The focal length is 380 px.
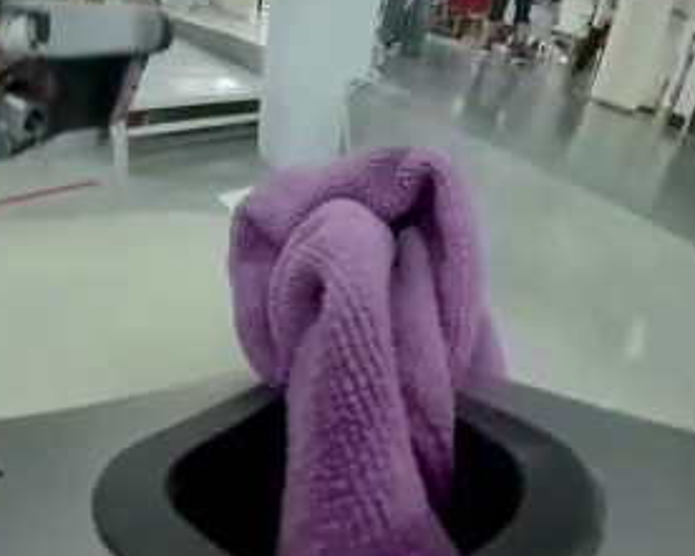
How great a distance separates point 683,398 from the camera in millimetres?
626

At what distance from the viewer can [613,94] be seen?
1637mm

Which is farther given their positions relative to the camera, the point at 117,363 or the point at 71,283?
the point at 71,283

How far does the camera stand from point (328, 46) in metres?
0.926

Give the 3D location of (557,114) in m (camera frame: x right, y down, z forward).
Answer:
(0.770, -0.564, 1.172)

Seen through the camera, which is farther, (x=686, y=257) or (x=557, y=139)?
(x=557, y=139)

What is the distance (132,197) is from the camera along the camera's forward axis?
90.9 cm

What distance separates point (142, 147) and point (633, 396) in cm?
148.4

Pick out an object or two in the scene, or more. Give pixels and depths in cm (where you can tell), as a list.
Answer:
- cloth (353,371)
- pale lid (94,300): 66.2 cm

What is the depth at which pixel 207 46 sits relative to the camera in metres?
1.552

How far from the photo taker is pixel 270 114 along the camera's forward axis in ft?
3.501

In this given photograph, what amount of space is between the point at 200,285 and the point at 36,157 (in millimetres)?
785

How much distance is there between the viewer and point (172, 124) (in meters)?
1.019

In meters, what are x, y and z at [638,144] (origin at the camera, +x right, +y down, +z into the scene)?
(1.033, -0.420, 1.075)

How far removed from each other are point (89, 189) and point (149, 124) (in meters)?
0.263

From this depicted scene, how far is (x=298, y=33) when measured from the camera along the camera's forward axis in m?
0.868

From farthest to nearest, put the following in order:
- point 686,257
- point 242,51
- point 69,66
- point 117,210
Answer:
point 242,51
point 117,210
point 686,257
point 69,66

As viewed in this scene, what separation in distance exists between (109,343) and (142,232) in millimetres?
310
